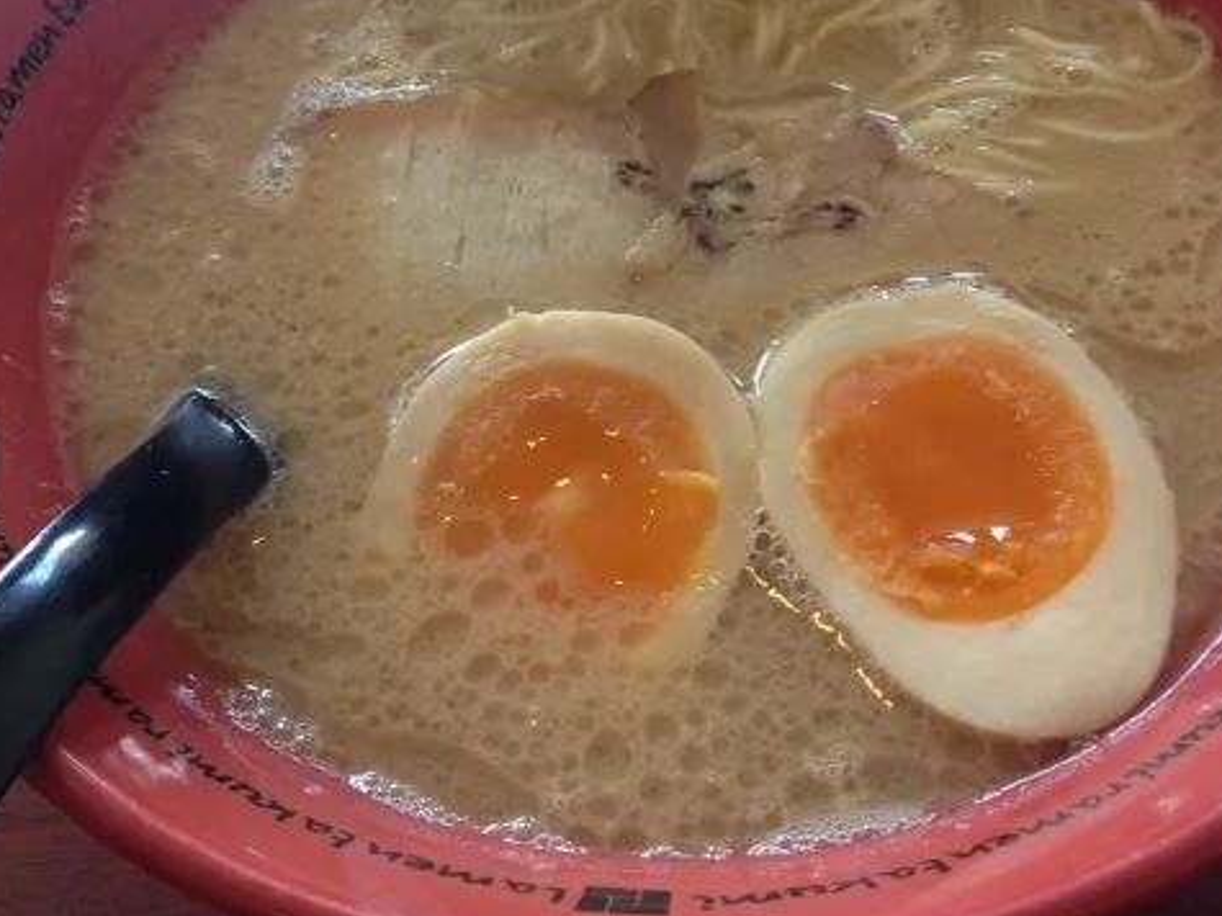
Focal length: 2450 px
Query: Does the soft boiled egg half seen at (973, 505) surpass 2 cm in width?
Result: Yes
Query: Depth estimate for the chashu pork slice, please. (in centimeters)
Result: 32.1
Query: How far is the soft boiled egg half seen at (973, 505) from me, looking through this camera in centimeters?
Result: 28.4
